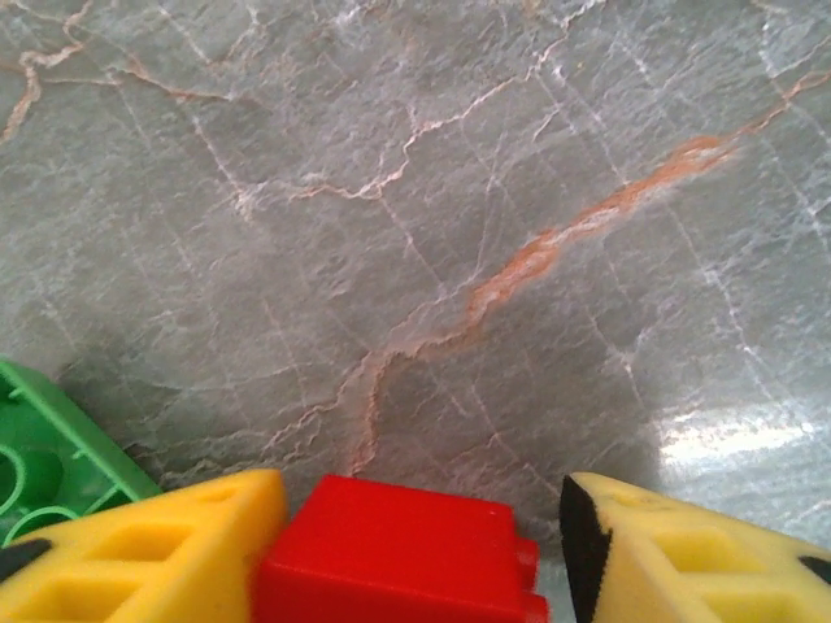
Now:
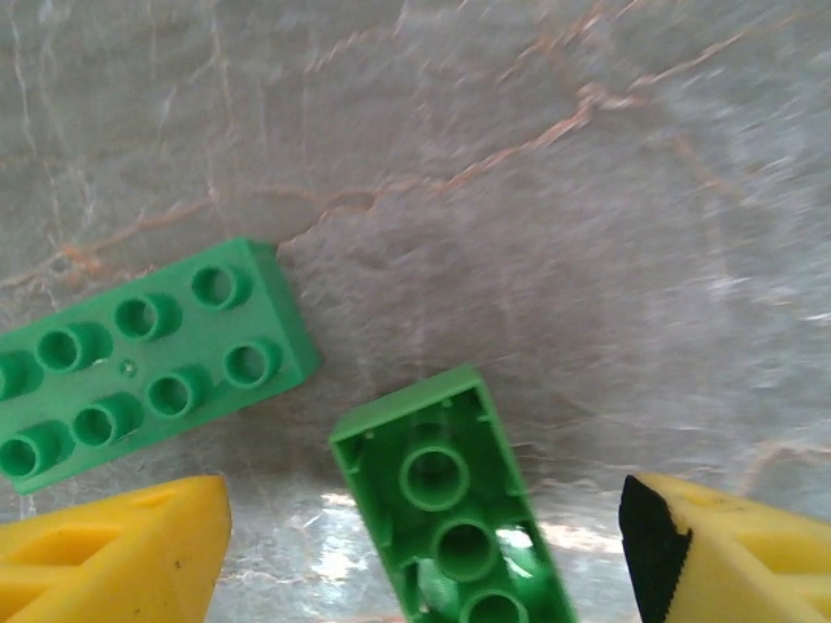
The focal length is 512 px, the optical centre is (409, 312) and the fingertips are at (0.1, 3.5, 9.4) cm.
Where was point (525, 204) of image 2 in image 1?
[24, 203]
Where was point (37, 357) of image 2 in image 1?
out of view
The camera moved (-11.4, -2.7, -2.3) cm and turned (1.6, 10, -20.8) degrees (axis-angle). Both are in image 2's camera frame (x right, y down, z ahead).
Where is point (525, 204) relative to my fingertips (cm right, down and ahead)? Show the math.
Same point in image 1: (24, 203)
Lens distortion: small
Without the rotation = (24, 203) rotated by (-1.6, -10, 20.8) degrees = (-55, 36)
Disparity in x = -55 - 525 = -580 px
Pixels from centre = -55 - 409 = -464 px
Depth = (focal length * move right - pixels from centre * move ahead) / disparity = (512 * (-11.4) - (-464) * (-2.3)) / (-580) = (-5836.8 - 1067.2) / (-580) = -6904 / (-580) = 11.9 cm
Right of the camera = (x - centre x) * depth / focal length = (525 - 409) * 11.9 / 512 = 2.7 cm
Down from the camera = (y - centre y) * depth / focal length = (204 - 312) * 11.9 / 512 = -2.5 cm
From the fingertips = (right, down, depth) - fingertips = (2.7, -2.5, 11.9) - (0.1, 3.5, 9.4) = (2.6, -6.0, 2.5) cm
Between the fingers? no
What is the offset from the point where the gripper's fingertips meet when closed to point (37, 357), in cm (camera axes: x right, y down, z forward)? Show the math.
Same point in image 1: out of view, so can't triangulate
Depth ~ 9.5 cm
Right of the camera = (x - centre x) * depth / focal length = (37 - 409) * 9.5 / 512 = -6.9 cm
Down from the camera = (y - centre y) * depth / focal length = (357 - 312) * 9.5 / 512 = 0.8 cm
From the fingertips = (right, down, depth) - fingertips = (-6.9, 0.8, 9.5) - (0.1, 3.5, 9.4) = (-7.0, -2.7, 0.1) cm
Between the fingers? no
